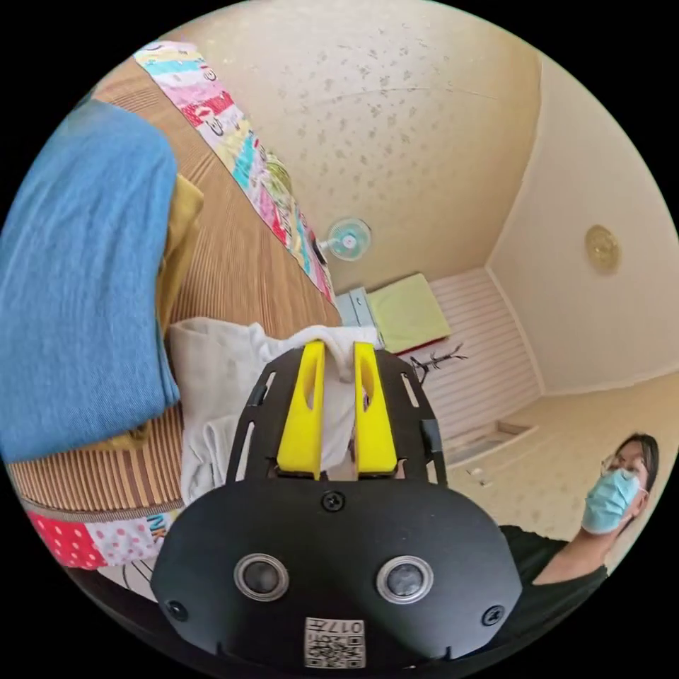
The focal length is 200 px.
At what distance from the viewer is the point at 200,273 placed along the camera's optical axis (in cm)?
42.4

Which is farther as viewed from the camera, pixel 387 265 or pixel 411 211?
pixel 387 265

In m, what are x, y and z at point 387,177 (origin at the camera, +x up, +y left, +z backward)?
(1.911, -0.500, -1.755)

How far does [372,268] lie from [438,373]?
221.6 cm

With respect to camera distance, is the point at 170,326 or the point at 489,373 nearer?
the point at 170,326

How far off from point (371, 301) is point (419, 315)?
0.89 m

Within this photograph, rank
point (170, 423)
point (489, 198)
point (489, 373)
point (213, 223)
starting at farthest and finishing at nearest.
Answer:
point (489, 373) > point (489, 198) > point (213, 223) > point (170, 423)

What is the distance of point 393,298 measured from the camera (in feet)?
11.61

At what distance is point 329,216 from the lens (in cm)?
215.5

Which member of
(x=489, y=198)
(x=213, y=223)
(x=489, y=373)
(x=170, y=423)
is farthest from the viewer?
(x=489, y=373)

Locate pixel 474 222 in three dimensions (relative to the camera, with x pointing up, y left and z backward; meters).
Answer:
(2.037, -2.171, -2.493)

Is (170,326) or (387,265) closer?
(170,326)

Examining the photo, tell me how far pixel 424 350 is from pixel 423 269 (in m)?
1.56

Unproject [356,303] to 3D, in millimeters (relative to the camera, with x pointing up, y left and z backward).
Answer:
(765, -244, -3488)

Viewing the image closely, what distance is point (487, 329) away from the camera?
3.35 meters

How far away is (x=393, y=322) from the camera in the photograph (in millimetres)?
3461

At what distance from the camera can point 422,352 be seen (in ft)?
11.72

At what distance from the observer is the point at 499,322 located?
3.32 metres

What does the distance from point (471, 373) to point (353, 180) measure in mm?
3601

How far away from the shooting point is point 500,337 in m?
3.27

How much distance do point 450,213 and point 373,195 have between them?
129.0 cm

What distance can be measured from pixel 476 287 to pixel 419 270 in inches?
52.74

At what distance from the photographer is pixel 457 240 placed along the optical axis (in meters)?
2.87
